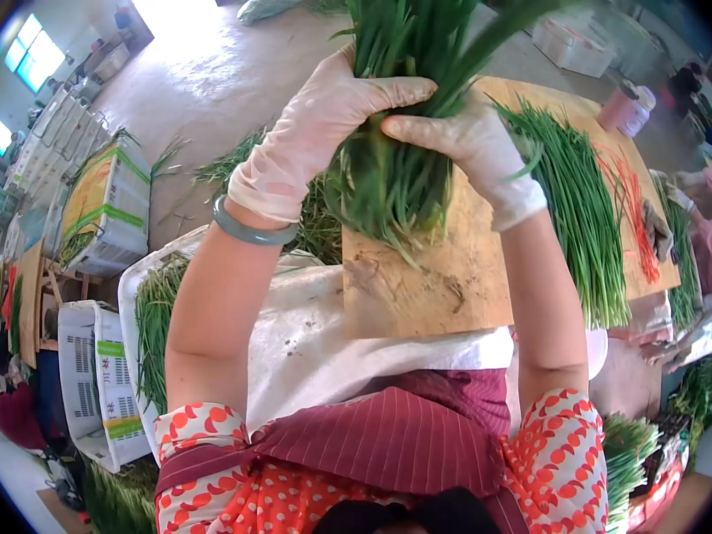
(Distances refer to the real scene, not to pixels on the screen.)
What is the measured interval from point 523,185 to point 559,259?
74 mm

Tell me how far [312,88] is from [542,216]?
0.193 meters

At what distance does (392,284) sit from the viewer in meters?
0.412

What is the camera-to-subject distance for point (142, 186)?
104.1 cm

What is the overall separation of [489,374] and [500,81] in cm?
68.3

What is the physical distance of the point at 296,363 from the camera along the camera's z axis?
407mm

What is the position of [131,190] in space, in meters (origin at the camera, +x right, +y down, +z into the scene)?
(-1.074, -0.363, 0.941)

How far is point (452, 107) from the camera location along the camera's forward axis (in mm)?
162

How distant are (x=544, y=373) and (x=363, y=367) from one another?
0.235 metres

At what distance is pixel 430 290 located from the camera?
0.401 m

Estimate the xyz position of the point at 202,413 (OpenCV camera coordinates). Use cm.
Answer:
(-11.4, 10.9, 15.8)

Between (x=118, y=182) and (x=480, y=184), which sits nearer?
(x=480, y=184)

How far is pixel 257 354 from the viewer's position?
1.372 ft

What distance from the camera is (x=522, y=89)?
0.507 metres

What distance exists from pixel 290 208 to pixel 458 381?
33.8 centimetres

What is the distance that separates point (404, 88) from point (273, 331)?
16.16 inches

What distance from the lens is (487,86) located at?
50.6cm

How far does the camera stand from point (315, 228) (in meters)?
0.809

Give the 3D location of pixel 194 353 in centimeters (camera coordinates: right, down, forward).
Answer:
(-13.1, 7.0, 18.6)
